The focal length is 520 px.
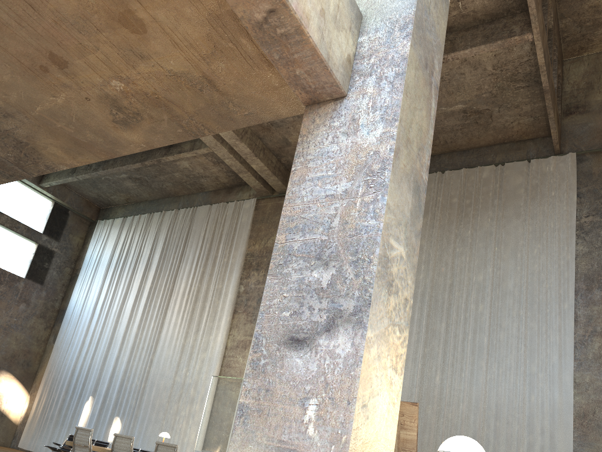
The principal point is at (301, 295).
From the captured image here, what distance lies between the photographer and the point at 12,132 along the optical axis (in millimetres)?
5690

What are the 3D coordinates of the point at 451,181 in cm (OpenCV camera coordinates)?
(371, -281, 1271)

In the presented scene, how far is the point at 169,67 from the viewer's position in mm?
4251

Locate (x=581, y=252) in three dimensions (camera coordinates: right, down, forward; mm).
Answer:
(5801, -893, 10699)

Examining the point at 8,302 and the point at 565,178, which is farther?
the point at 8,302

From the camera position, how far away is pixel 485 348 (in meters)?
10.8

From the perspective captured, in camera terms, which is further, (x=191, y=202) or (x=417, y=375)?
(x=191, y=202)

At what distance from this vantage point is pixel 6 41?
433 cm

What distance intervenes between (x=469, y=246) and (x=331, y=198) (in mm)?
9382

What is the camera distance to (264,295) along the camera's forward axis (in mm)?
3125

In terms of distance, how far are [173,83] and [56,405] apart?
15.5 metres

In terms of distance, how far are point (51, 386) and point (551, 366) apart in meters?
15.4

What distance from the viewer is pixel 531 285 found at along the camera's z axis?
10.8m

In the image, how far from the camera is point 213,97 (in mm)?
4499

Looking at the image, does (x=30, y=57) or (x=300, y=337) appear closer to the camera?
(x=300, y=337)

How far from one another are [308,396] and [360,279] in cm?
69

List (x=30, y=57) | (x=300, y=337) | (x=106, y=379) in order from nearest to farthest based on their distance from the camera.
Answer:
(x=300, y=337) → (x=30, y=57) → (x=106, y=379)

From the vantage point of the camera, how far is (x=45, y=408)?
1736 centimetres

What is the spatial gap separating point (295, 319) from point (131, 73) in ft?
9.45

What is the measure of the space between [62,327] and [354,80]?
17.8m

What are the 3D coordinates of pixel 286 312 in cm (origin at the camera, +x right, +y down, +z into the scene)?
(-8, 10, 299)

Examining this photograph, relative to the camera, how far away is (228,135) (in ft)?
44.1

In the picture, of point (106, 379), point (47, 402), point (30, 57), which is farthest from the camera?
point (47, 402)
